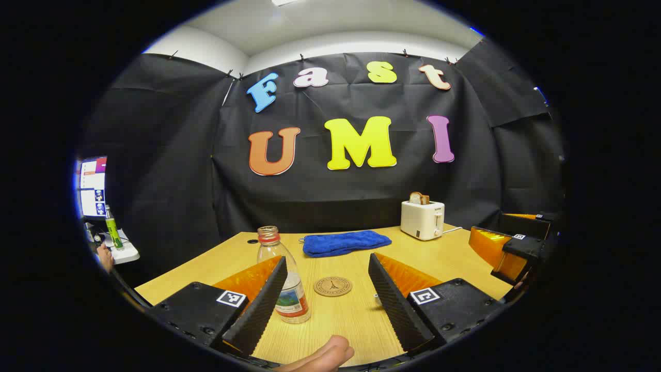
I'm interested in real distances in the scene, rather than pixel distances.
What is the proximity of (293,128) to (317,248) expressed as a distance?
659 mm

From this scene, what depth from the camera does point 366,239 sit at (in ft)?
1.929

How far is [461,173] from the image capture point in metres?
0.670

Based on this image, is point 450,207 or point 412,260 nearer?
point 412,260

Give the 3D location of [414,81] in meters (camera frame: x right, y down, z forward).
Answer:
(0.535, -0.765, 0.720)

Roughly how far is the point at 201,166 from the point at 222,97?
54.9 cm

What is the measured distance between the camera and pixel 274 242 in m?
0.183

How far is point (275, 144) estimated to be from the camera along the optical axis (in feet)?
2.575

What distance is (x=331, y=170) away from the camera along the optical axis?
768 mm

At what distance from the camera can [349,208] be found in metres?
0.762

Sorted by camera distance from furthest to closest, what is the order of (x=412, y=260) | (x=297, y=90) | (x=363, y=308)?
(x=297, y=90), (x=412, y=260), (x=363, y=308)

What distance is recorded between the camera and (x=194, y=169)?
61.1 centimetres

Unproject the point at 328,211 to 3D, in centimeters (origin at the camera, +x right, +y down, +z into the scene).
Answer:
(-0.6, 12.4, 76.4)

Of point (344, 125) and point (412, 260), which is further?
point (344, 125)

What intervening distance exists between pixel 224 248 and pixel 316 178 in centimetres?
54.2

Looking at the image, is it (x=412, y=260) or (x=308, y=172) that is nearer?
(x=412, y=260)

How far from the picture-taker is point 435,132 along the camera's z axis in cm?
70.4

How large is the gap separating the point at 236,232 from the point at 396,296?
91.3 centimetres

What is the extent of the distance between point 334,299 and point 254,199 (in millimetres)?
660

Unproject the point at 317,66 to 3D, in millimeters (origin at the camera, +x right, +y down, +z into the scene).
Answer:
(-84, -922, 804)

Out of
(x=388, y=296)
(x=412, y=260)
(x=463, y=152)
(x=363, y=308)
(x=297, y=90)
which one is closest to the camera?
(x=388, y=296)

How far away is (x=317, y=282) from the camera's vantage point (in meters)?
0.340

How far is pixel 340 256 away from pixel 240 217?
1.954 ft
